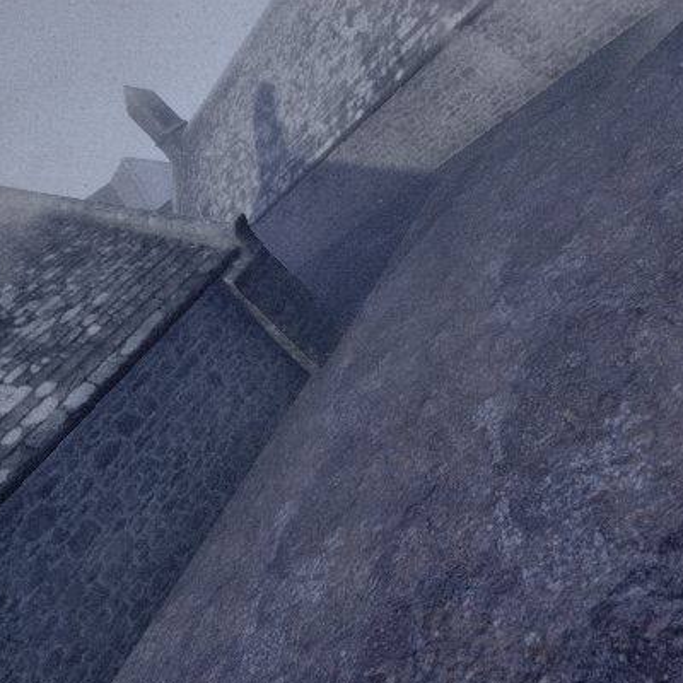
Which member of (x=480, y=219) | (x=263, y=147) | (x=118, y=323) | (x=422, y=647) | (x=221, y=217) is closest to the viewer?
(x=422, y=647)

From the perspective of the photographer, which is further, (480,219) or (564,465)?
(480,219)

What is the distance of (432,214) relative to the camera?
13.5m

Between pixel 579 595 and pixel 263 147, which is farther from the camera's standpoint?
pixel 263 147

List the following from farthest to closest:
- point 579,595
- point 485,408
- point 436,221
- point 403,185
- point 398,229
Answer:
point 403,185, point 398,229, point 436,221, point 485,408, point 579,595

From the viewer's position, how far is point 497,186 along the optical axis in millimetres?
11168

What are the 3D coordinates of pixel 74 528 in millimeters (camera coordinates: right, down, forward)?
(-3819, 2607, 8029)

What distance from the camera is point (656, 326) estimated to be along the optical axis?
4867 mm

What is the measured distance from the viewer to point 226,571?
303 inches

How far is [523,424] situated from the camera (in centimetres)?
528

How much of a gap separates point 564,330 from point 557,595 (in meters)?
2.85

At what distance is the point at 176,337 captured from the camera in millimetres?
9715

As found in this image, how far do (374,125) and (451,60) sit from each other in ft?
11.0

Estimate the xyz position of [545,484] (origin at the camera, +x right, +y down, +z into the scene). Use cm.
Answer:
(163, 111, 457)

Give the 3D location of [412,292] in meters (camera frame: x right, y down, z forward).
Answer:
(1.33, -0.98, 10.31)

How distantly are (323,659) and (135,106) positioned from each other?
31.2 meters

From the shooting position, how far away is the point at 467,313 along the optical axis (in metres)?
7.90

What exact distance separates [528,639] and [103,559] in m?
6.49

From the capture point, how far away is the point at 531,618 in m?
3.85

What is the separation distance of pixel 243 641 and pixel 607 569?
4086 millimetres

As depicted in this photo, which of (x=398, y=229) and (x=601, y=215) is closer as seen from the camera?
(x=601, y=215)

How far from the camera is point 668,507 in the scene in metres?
3.66

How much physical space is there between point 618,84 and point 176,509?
11097 mm
